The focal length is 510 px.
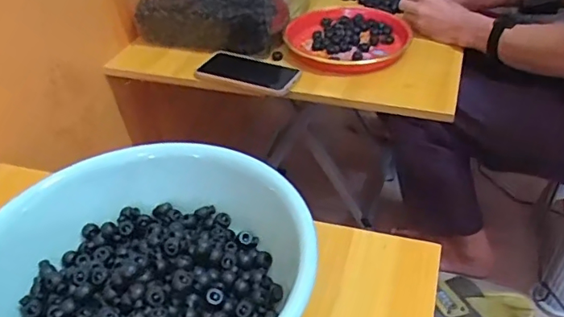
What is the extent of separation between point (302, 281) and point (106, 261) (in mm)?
218

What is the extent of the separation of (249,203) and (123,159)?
0.137 meters

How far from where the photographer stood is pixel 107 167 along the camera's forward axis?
53.0 cm

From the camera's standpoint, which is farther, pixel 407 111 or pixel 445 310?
pixel 445 310

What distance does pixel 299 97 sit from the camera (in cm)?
81.1

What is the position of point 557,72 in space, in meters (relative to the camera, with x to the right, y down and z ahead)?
(0.413, -0.129, 0.757)

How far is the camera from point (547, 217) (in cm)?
120.9

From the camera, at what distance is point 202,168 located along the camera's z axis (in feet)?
1.779

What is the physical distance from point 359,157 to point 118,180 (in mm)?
897

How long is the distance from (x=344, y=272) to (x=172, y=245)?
181 mm

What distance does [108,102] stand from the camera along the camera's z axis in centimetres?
91.7

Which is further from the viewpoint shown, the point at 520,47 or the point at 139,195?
the point at 520,47

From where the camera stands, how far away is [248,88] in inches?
32.01

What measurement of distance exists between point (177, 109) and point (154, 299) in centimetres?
85.8

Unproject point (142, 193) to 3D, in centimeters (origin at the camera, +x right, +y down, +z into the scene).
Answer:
(-15.1, 3.8, 55.8)

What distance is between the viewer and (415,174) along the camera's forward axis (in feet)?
3.258

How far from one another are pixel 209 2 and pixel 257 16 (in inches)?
8.89

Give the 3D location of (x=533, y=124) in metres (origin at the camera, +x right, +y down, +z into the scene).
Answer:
(0.422, -0.057, 0.843)

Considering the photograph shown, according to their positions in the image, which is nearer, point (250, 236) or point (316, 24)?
point (250, 236)

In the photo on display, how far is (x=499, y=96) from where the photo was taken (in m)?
0.861

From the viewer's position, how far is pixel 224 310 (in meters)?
0.450

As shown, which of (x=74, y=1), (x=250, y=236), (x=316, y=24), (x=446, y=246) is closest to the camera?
(x=250, y=236)

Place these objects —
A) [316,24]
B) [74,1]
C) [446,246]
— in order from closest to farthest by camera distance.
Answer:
[74,1] < [316,24] < [446,246]
